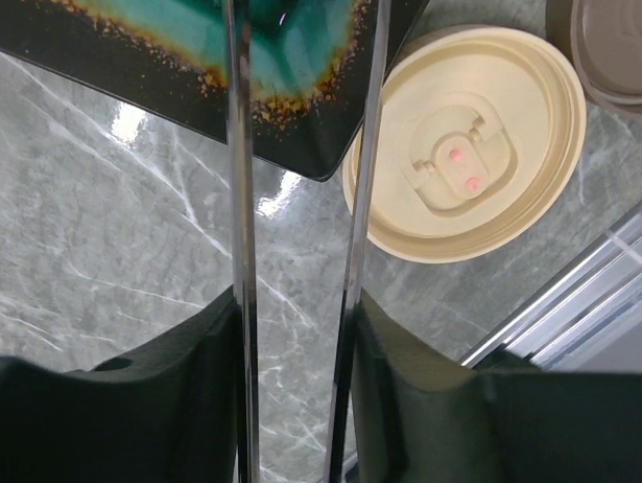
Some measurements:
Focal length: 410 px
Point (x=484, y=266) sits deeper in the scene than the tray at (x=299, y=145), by 83 millimetres.
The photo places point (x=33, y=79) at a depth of 170 millimetres.
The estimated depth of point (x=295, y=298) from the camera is 255 millimetres.
